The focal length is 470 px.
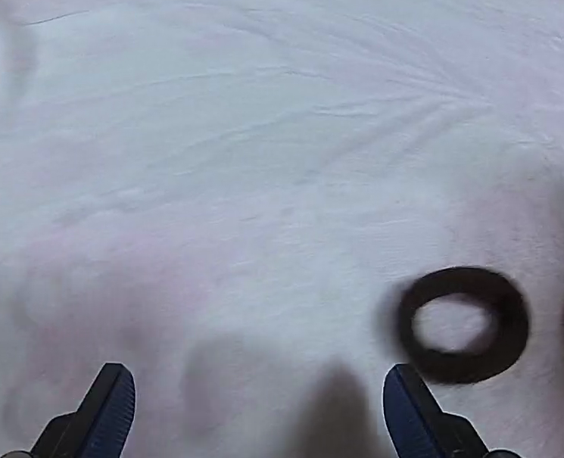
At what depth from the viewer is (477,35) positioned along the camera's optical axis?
0.972 ft

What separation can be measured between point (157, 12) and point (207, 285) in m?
0.255

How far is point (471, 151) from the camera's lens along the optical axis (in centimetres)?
20.4

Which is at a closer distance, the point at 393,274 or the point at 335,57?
the point at 393,274

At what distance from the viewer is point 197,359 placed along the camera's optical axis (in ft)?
0.476

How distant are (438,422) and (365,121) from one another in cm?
15.9

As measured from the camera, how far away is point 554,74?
27.0 centimetres

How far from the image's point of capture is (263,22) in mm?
299

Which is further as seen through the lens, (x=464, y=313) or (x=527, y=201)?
(x=527, y=201)

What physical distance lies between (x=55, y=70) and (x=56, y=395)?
0.226 meters

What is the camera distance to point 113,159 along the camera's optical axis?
0.205 meters

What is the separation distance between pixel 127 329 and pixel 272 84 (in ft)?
0.503

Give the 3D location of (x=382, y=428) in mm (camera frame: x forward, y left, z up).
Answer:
(130, -31, -60)

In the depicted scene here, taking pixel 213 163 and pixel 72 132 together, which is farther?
pixel 72 132

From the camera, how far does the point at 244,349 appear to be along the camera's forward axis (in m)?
0.147

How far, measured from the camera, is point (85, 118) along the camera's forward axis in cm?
23.1

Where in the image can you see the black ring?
(465,324)

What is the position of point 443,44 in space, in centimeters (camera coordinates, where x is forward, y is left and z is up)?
(28.1, -10.8, 12.4)
